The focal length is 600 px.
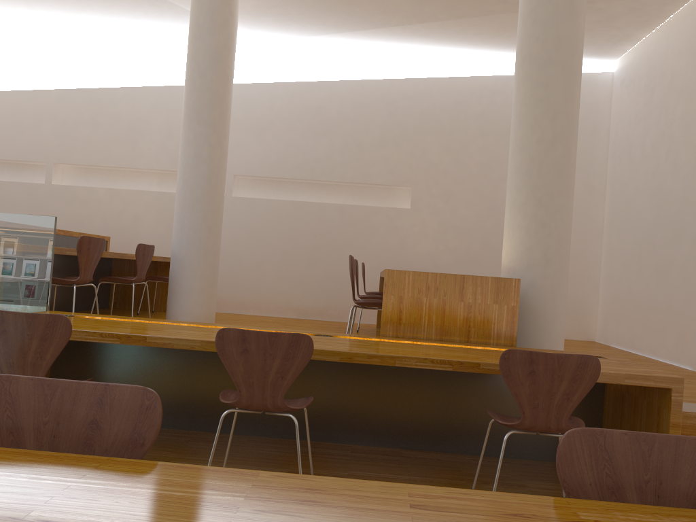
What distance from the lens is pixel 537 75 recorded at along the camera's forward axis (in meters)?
3.84

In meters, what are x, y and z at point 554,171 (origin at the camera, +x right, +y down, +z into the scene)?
(1.30, -0.56, 3.79)

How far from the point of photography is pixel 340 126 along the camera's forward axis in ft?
23.3

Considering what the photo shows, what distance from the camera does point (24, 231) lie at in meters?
3.47

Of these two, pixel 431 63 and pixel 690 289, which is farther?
pixel 431 63

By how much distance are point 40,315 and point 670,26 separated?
5859 mm

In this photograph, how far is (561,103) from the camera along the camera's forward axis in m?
3.81

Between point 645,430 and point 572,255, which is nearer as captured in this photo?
point 645,430

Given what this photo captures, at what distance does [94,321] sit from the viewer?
305 cm

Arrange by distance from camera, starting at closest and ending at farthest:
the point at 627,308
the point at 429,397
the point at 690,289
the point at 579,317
the point at 429,397 → the point at 690,289 → the point at 627,308 → the point at 579,317

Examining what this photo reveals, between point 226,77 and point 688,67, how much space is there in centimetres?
404

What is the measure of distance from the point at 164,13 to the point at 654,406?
6212 mm

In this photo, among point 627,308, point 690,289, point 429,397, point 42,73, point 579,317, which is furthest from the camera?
point 42,73

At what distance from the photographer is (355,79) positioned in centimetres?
724

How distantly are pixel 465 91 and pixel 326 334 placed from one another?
4.73m

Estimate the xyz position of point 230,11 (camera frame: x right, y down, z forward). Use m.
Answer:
(-1.04, -2.22, 5.36)

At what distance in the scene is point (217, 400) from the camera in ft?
11.1

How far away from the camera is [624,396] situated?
3017 millimetres

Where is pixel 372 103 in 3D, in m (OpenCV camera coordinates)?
(0.28, -1.85, 7.10)

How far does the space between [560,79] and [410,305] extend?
5.79ft

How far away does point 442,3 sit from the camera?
5765 millimetres

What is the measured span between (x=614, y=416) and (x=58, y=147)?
6.75m
